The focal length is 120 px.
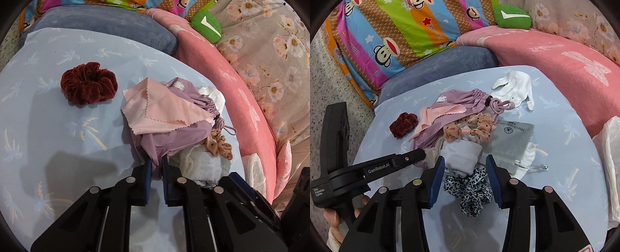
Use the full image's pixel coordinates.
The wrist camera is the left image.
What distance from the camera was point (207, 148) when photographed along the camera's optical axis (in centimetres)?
13.0

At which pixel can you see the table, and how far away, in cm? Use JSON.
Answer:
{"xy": [58, 150], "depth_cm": 9.4}

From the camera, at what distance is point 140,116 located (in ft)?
0.404

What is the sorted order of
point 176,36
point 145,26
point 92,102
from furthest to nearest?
1. point 176,36
2. point 145,26
3. point 92,102

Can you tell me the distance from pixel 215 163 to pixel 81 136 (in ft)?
0.527

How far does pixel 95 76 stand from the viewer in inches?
5.34

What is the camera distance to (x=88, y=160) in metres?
0.110

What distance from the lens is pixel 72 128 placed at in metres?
0.112

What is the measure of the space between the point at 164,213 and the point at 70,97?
184 millimetres

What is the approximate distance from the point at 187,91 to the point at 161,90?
0.060 metres

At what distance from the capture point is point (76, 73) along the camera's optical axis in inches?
4.64

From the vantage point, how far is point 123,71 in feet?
0.626

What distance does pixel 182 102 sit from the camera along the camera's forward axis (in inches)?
5.54

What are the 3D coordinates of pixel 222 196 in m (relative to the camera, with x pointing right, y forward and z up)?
(0.040, 0.056, -0.043)

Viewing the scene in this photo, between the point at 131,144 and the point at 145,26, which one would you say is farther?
the point at 145,26

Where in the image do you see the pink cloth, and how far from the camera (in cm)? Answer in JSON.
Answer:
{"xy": [161, 108], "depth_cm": 12.9}

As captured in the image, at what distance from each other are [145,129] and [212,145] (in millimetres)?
82

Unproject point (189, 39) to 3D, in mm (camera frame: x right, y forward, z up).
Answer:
(162, 474, 441)

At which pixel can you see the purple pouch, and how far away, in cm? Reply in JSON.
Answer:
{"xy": [174, 136], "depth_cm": 12.2}

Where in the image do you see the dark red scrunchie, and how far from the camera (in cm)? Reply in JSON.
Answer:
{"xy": [88, 83], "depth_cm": 11.7}

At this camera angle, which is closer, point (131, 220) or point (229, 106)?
point (131, 220)
